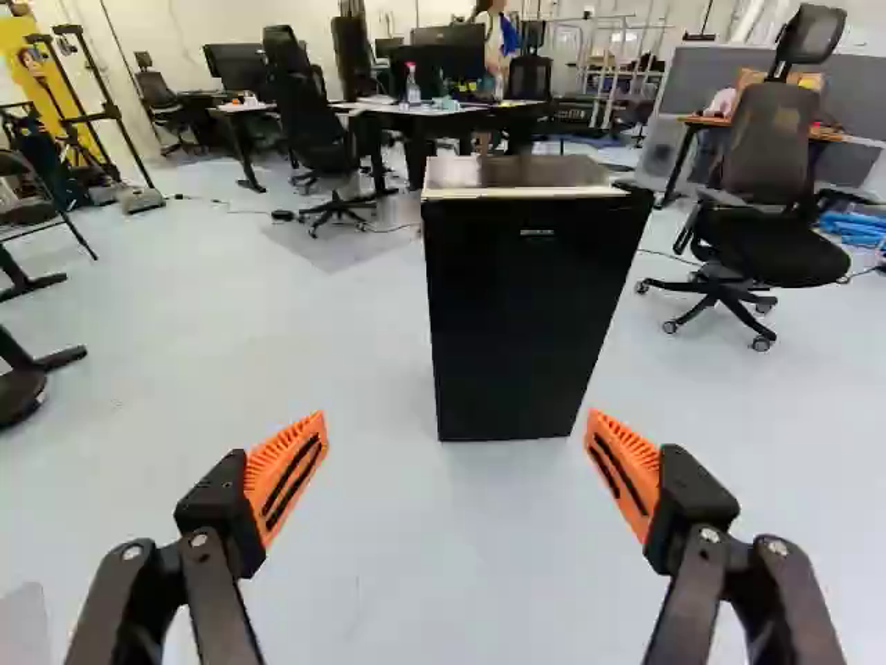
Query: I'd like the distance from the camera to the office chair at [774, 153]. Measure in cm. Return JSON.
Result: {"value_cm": 126.9}
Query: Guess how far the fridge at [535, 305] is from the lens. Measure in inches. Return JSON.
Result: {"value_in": 30.8}
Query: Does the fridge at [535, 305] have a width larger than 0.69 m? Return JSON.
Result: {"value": false}
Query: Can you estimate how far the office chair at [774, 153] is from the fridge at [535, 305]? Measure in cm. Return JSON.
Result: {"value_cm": 136.0}
